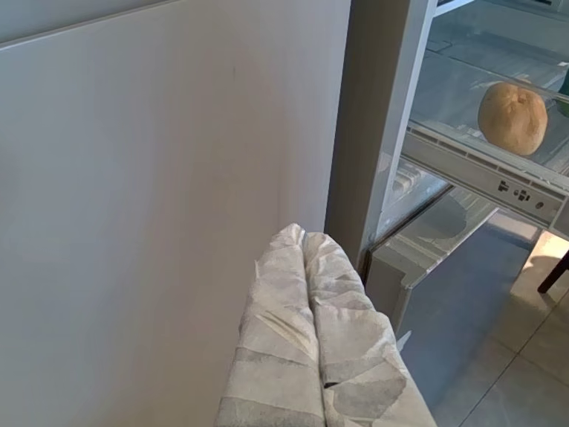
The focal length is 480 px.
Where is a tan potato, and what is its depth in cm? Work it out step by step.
Pixel: (512, 112)
Endpoints: (479, 107), (545, 129)
Span in the image = sqrt((545 - 479)^2 + (129 - 107)^2) = 70 px
Actual span: about 7.7 cm
Depth = focal length * actual span / span in the image = 480 * 7.7 / 70 = 52.8 cm
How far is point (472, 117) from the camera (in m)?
0.59
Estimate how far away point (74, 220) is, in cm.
27.4
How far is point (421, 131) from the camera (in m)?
0.50
